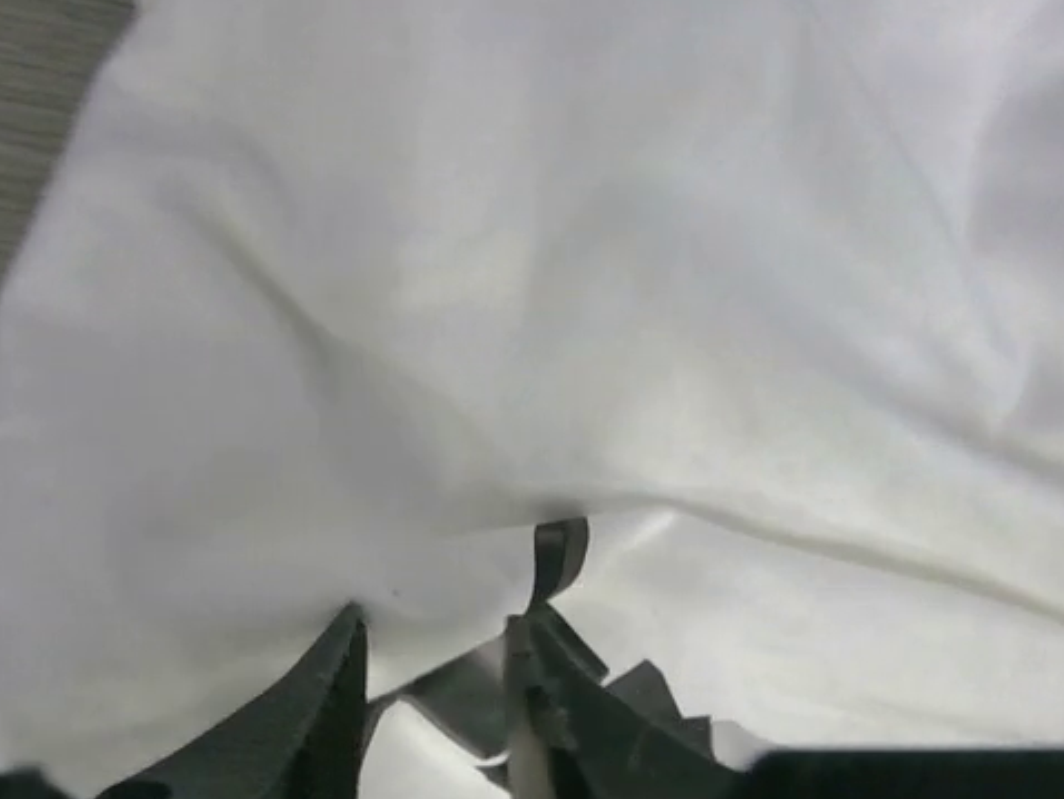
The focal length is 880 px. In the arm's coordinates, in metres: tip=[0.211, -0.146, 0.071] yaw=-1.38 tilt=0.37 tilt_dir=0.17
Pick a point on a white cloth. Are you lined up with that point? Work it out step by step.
White cloth: at (766, 277)
Going straight down, the gripper lands at: (441, 520)
Error right in the image ≈ 0.060 m
Error up in the image ≈ 0.049 m
Image right, in the arm's axes = (cos(yaw), sin(yaw)) = (cos(-1.38), sin(-1.38)) = (0.190, -0.982)
Image up, in the arm's axes = (-sin(yaw), cos(yaw)) = (0.982, 0.190)
Move = error right * image right + error up * image up = 0.060 * (0.190, -0.982) + 0.049 * (0.982, 0.190) = (0.060, -0.050) m
Goal = tip + move = (0.211, -0.146) + (0.060, -0.050) = (0.271, -0.196) m
Distance to move = sqrt(0.060^2 + (-0.050)^2) = 0.078 m
Lined up (within 0.02 m)? 0.078 >= 0.02, so no
